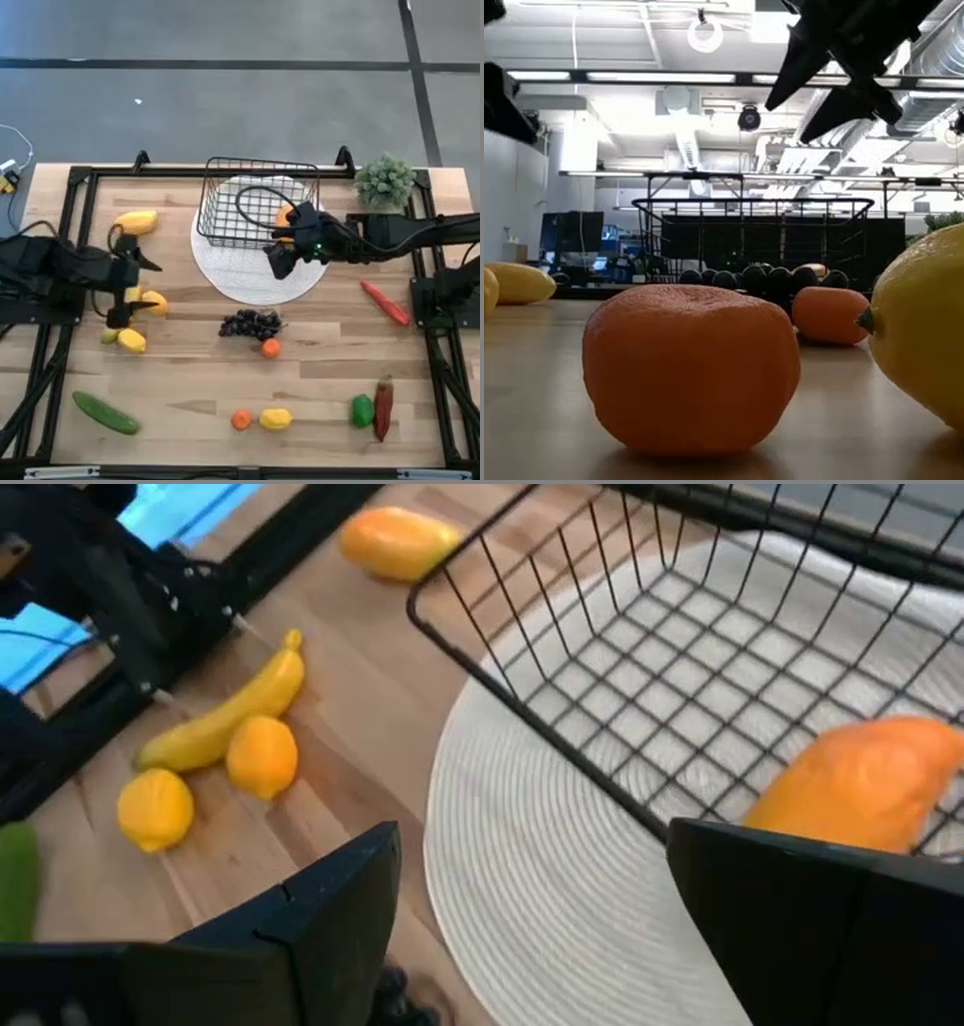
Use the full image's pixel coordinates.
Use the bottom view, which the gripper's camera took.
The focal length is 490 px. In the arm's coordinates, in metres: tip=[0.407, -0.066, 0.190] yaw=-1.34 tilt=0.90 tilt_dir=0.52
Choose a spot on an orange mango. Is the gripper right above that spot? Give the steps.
Orange mango: at (859, 786)
Spot straight below the gripper: (625, 943)
Gap right in the picture ≈ 0.117 m
Gap up in the picture ≈ 0.059 m
Picture right, in the arm's axes = (cos(yaw), sin(yaw)) = (cos(-1.34), sin(-1.34)) = (0.229, -0.973)
Picture up, in the arm's axes = (-sin(yaw), cos(yaw)) = (0.973, 0.229)
Move = gap right × picture right + gap up × picture up = 0.117 × (0.229, -0.973) + 0.059 × (0.973, 0.229) = (0.084, -0.100) m
New position = tip + move = (0.407, -0.066) + (0.084, -0.100) = (0.491, -0.166) m
Length of the move = √(0.084² + (-0.100)²) = 0.131 m
Lined up (within 0.02 m)? 0.131 ≥ 0.02, so no
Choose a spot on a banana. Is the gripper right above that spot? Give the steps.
Banana: at (227, 718)
Spot straight below the gripper: (625, 943)
Gap right in the picture ≈ -0.298 m
Gap up in the picture ≈ 0.181 m
Picture right, in the arm's axes = (cos(yaw), sin(yaw)) = (cos(-1.34), sin(-1.34)) = (0.229, -0.973)
Picture up, in the arm's axes = (-sin(yaw), cos(yaw)) = (0.973, 0.229)
Move = gap right × picture right + gap up × picture up = -0.298 × (0.229, -0.973) + 0.181 × (0.973, 0.229) = (0.108, 0.331) m
New position = tip + move = (0.407, -0.066) + (0.108, 0.331) = (0.515, 0.265) m
Length of the move = √(0.108² + 0.331²) = 0.348 m
Lined up (within 0.02 m)? 0.348 ≥ 0.02, so no
